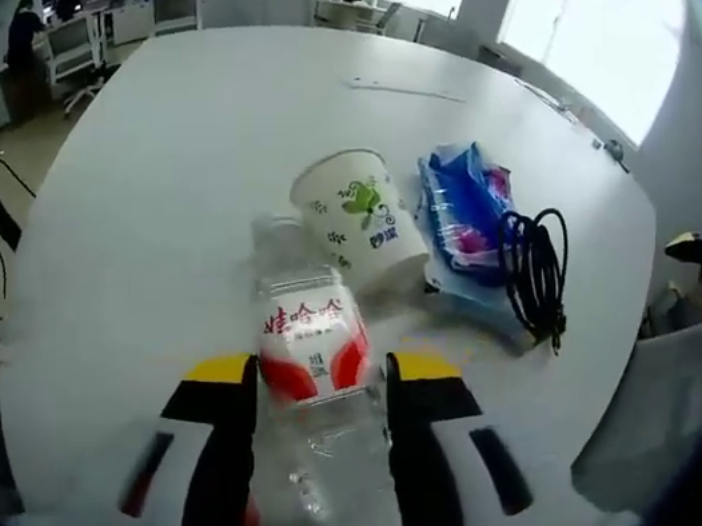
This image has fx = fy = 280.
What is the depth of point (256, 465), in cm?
11.0
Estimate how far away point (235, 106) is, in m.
0.333
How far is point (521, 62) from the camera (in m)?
1.830
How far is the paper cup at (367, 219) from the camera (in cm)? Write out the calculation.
Actual size ≈ 5.3 cm
Endpoints: (322, 243), (400, 203)
Size in the image = √((400 - 322)² + (243 - 203)²) = 88 px
Depth = focal length · actual size / size in the image = 280 · 5.3 / 88 = 16.9 cm
